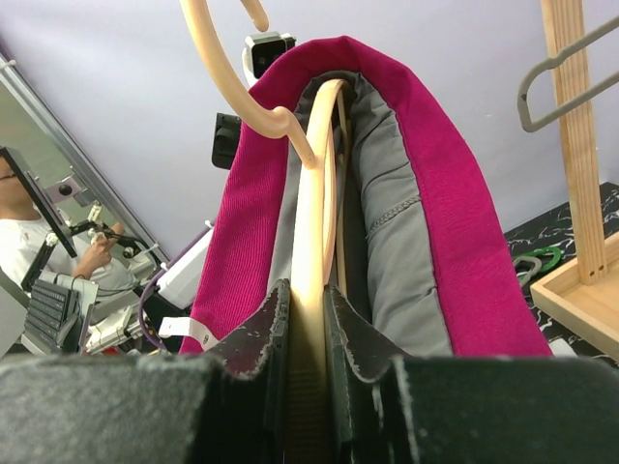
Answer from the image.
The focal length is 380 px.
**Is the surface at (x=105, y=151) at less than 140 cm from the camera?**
Yes

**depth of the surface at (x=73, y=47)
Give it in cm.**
70 cm

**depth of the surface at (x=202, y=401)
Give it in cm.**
4 cm

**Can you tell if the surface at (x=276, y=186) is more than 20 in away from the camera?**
No

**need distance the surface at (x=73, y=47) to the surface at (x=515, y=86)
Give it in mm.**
920 mm

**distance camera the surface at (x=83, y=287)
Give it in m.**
0.75 m

